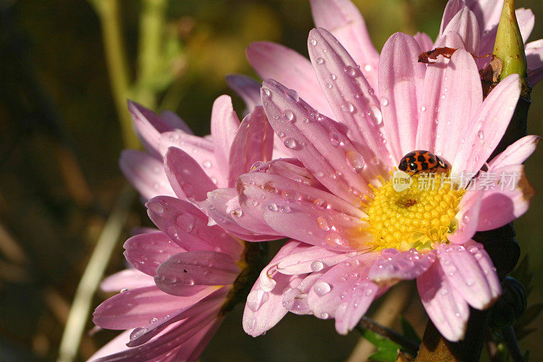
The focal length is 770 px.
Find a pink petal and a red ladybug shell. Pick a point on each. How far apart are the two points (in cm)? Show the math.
Pink petal: at (350, 102), depth ≈ 10.6 cm
Red ladybug shell: at (421, 161), depth ≈ 10.5 cm
Difference across the image ≈ 1.3 cm
Depth difference = 10.6 - 10.5 = 0.1 cm
Total distance = sqrt(difference across the image^2 + depth difference^2) = sqrt(1.3^2 + 0.1^2) = 1.3 cm
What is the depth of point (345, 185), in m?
0.11
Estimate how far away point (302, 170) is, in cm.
10.4
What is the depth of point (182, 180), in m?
0.10
